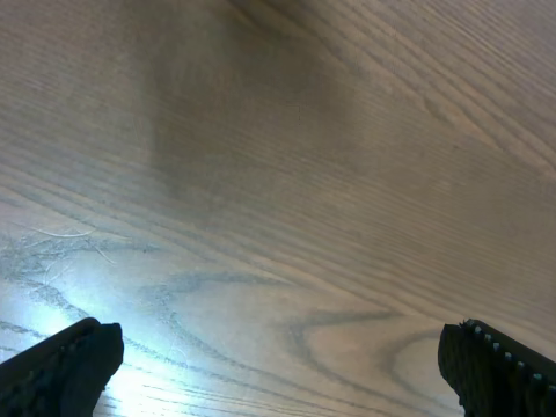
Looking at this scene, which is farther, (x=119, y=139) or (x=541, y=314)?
(x=541, y=314)

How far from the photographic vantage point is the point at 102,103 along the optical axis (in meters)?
0.26

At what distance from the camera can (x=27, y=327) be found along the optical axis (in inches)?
9.78

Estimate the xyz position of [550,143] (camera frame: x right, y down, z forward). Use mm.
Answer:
(287, -69, 388)

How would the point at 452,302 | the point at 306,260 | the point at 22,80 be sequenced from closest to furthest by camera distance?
the point at 22,80 < the point at 306,260 < the point at 452,302

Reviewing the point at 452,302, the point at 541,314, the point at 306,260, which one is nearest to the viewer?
the point at 306,260

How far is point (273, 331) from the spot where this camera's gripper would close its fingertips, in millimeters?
217

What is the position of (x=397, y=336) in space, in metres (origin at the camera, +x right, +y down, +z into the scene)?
(0.109, 0.116, 0.340)

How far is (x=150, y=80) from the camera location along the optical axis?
264 millimetres

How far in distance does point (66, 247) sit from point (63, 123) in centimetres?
8.3

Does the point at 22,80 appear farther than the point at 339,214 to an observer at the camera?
No

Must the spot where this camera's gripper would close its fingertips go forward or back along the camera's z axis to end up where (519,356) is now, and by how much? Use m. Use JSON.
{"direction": "back", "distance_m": 0.020}

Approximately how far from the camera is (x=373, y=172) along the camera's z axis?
1.062 ft

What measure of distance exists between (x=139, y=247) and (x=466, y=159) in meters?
0.30

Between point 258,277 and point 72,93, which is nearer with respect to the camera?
point 72,93

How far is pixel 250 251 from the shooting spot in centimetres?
29.3

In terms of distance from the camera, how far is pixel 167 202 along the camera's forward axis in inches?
10.71

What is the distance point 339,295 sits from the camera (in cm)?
31.9

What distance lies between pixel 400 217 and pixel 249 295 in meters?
0.15

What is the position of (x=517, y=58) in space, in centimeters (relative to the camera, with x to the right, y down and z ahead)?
(23.9, -15.0, 36.9)

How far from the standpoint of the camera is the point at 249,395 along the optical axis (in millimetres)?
299

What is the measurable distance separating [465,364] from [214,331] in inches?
8.72

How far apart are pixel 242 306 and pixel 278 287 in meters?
0.03

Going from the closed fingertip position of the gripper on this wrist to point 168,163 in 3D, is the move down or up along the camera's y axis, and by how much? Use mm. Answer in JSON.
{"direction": "up", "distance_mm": 66}

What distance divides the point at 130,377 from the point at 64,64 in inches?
8.65

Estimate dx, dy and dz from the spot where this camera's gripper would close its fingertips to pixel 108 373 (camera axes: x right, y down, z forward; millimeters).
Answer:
(-47, 11, 7)

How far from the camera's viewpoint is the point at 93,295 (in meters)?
0.26
